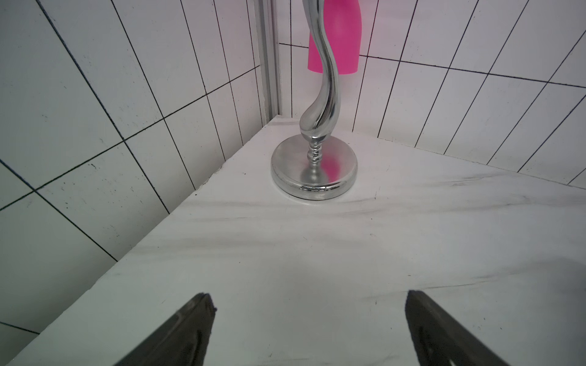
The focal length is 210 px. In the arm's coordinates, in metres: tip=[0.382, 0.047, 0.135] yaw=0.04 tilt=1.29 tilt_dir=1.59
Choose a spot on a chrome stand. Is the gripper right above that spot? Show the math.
Chrome stand: pixel (316, 174)
Going straight down, the gripper lands at: (293, 355)
Offset right in the picture ≈ 0.030 m
Offset up in the picture ≈ 0.203 m
Picture right, in the arm's axes = (cos(yaw), sin(yaw)) = (cos(0.04), sin(0.04)) = (0.999, 0.040)
Picture up, in the arm's axes = (-sin(yaw), cos(yaw)) = (-0.040, 0.999)
Move = offset right × picture right + offset up × picture up = 0.030 × (0.999, 0.040) + 0.203 × (-0.040, 0.999) = (0.022, 0.204) m
Target = tip + move = (0.382, 0.047) + (0.022, 0.204) = (0.404, 0.251) m
Distance to move = √(0.022² + 0.204²) = 0.205 m
Lined up (within 0.02 m)? 0.205 ≥ 0.02, so no
